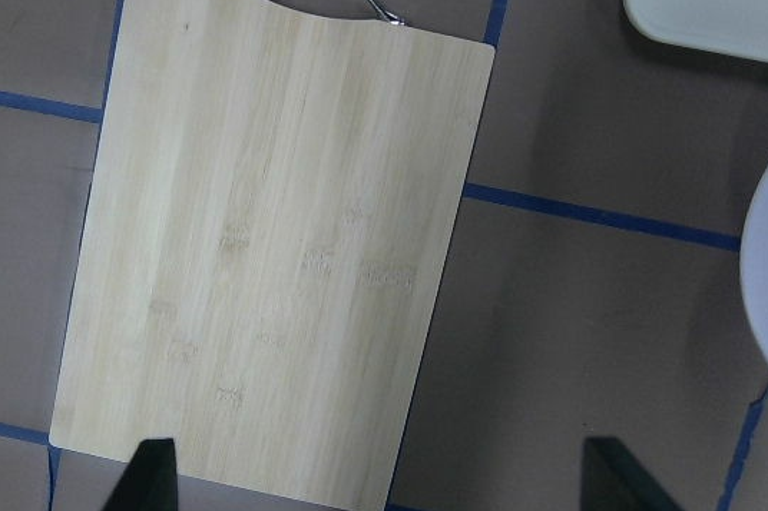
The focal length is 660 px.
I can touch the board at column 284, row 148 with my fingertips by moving 0.04 m to the left, 0.07 m up and 0.29 m forward.
